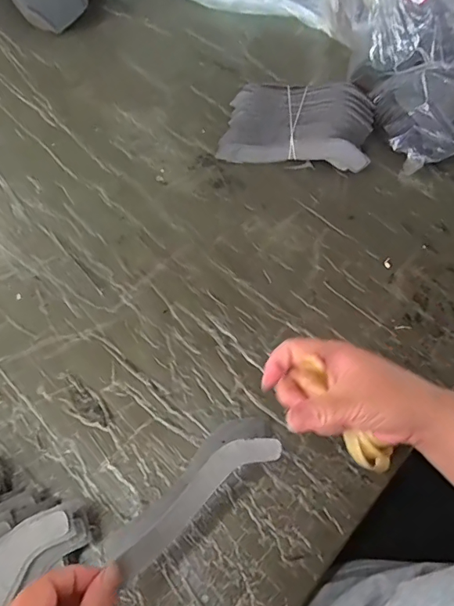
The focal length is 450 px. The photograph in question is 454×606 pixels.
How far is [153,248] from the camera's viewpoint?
502 mm

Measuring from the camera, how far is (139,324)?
1.498 ft

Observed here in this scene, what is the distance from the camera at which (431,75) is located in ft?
1.72

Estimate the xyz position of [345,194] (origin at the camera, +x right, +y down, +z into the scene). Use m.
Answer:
(0.145, -0.132, 0.548)

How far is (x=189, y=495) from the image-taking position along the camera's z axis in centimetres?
32.2

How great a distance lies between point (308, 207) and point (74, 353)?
1.017 feet

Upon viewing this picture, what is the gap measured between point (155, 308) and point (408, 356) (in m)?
0.26

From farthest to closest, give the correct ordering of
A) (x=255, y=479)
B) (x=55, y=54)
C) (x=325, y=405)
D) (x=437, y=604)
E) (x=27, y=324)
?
(x=55, y=54), (x=27, y=324), (x=255, y=479), (x=325, y=405), (x=437, y=604)

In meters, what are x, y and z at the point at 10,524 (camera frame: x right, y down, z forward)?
(-0.167, 0.171, 0.347)

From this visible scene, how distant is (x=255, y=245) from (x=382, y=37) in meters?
0.31

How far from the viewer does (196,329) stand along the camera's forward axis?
45.6cm

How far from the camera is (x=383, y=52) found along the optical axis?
0.56m

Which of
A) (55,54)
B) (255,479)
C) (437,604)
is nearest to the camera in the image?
(437,604)

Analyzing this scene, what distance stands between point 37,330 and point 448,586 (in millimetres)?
395

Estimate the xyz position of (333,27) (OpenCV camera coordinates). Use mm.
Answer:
(156, -406, 663)

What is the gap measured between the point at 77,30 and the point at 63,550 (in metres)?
0.71

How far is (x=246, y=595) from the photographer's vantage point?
0.34m

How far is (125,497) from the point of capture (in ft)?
1.24

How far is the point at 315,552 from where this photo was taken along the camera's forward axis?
0.36m

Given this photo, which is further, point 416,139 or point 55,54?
point 55,54

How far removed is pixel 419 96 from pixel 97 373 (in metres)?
0.48

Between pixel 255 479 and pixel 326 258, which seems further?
pixel 326 258

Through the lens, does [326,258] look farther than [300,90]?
No
